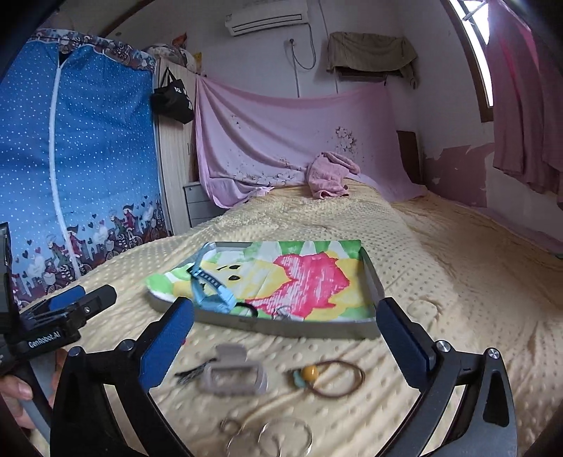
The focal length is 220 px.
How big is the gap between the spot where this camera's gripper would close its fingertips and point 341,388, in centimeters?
12.8

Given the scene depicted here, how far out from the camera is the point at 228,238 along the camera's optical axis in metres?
0.589

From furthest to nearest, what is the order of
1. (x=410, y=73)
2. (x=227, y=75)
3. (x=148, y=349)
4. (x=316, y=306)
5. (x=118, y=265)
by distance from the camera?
(x=227, y=75), (x=410, y=73), (x=118, y=265), (x=316, y=306), (x=148, y=349)

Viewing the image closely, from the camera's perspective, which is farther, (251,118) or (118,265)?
(251,118)

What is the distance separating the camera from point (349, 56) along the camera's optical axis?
126.1cm

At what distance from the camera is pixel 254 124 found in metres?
1.619

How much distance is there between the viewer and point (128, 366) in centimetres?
5.0

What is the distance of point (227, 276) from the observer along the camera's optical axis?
1.326 ft

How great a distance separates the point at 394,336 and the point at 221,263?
42.0cm

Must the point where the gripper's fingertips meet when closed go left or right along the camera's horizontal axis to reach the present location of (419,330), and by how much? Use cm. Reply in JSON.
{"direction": "right", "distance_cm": 5.4}

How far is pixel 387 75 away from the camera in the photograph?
1346 millimetres

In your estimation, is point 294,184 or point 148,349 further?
point 294,184

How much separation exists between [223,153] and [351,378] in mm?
1650

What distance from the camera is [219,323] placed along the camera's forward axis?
0.261m

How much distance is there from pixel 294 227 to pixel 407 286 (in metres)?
0.423

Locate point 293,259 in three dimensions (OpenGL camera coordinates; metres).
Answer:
(0.022, -0.046, -0.451)

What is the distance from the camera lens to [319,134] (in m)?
1.599

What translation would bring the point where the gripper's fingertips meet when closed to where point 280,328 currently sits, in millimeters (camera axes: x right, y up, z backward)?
(-4, -72, -111)

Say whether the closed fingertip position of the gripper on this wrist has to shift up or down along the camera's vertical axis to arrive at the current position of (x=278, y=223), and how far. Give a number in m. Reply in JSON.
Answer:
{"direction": "up", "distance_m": 0.084}

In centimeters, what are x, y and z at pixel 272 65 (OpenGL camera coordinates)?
(-9.7, 156.7, -151.0)

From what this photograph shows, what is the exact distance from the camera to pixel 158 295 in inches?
11.81

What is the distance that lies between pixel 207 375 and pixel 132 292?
26.4cm

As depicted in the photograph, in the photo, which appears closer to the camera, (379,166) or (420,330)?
(420,330)

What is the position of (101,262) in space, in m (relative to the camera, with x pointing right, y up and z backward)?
(-0.831, -0.118, -0.722)

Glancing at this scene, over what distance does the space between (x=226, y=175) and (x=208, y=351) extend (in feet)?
4.567

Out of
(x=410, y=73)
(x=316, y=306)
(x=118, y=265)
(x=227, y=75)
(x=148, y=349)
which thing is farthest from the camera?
(x=227, y=75)

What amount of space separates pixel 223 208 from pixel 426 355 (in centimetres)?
154.4
